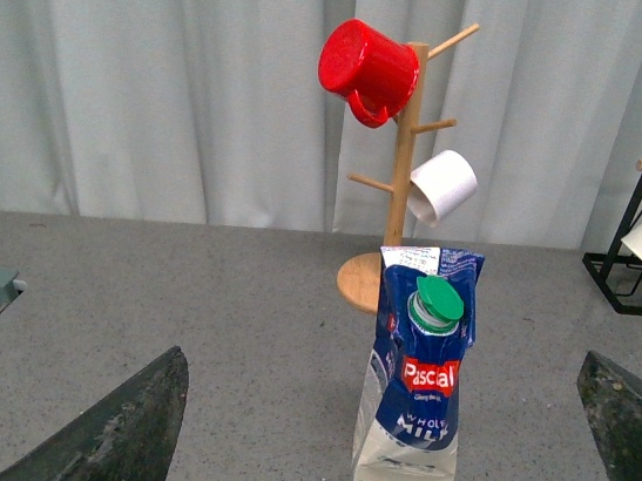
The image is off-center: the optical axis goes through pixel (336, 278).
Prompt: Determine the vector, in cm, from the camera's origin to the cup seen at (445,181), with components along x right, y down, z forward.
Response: (12.3, -11.1, 52.6)

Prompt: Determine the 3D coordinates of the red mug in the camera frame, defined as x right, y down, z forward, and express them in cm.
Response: (2.9, -18.5, 41.1)

